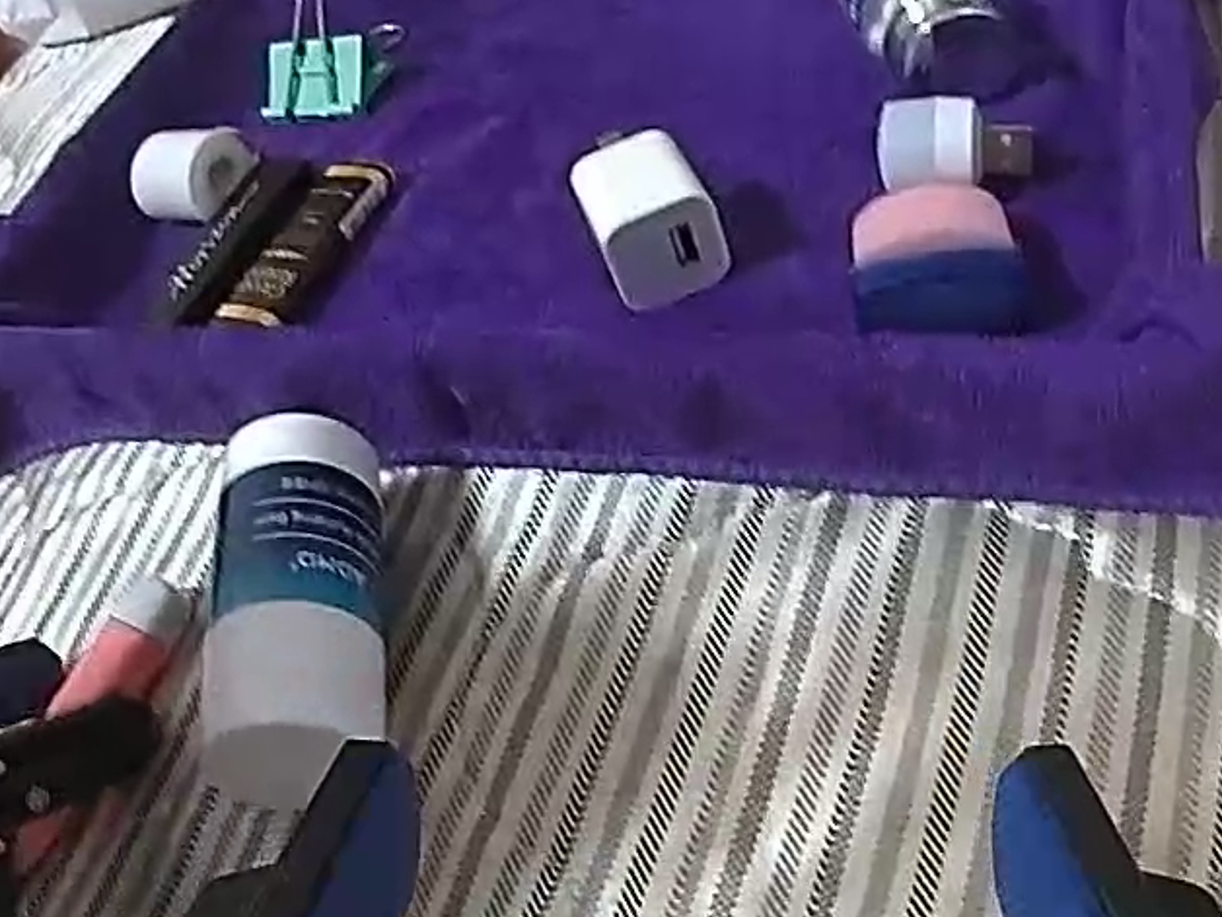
Of the purple towel at [578, 12] and the blue-labelled white bottle at [296, 653], which sits deeper in the scene? Use a full sentence. Comparing how far the purple towel at [578, 12] and the blue-labelled white bottle at [296, 653] are from the camera, the farther is the purple towel.
I'd like to know the width of the white charger plug at [654, 222]. Use a full sentence. The white charger plug at [654, 222] is approximately 2.6 cm in width.
longest dimension the white charger plug at [654, 222]
Use a full sentence. The longest visible dimension of the white charger plug at [654, 222] is 4.0 cm.
How far away does the white charger plug at [654, 222] sit from the point where this was shot? Use a full sentence. By my estimate, the white charger plug at [654, 222] is 25.4 cm from the camera.
